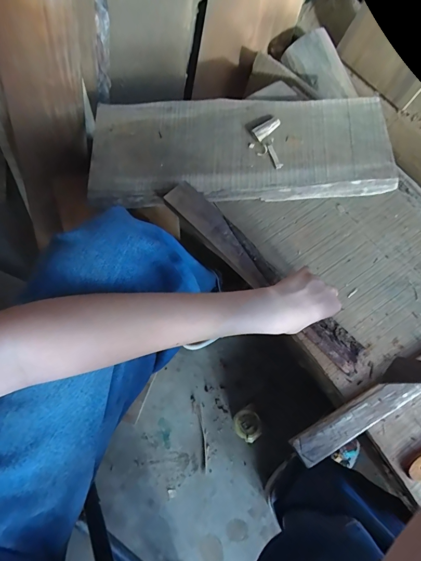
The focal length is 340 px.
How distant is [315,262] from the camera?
508 mm

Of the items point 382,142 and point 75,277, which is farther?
point 382,142

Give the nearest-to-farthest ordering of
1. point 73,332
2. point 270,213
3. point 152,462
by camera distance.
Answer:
point 73,332
point 270,213
point 152,462

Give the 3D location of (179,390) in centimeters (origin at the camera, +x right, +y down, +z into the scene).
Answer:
(-7.2, 25.3, 77.4)

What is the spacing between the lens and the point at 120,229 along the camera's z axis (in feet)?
1.086

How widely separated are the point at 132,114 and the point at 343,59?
0.496m

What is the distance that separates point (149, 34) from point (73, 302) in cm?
60.1

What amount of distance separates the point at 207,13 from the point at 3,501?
0.937 metres

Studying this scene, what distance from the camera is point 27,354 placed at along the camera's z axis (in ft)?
0.816

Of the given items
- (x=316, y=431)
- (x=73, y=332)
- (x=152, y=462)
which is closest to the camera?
(x=73, y=332)

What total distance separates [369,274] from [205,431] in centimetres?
49.0

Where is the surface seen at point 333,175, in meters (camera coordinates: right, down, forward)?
(0.192, -0.163, 0.524)

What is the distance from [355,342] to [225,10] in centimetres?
75.6

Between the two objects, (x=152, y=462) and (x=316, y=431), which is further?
(x=152, y=462)

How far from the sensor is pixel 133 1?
593mm

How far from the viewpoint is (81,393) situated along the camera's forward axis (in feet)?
1.091

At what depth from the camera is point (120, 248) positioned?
0.324 m

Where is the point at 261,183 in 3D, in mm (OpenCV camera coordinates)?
(79, -152, 524)

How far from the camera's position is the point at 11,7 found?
0.502m

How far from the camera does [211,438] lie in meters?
0.741

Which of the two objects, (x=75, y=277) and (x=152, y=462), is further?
(x=152, y=462)

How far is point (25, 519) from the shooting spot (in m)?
0.340

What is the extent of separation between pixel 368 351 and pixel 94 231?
1.275 ft
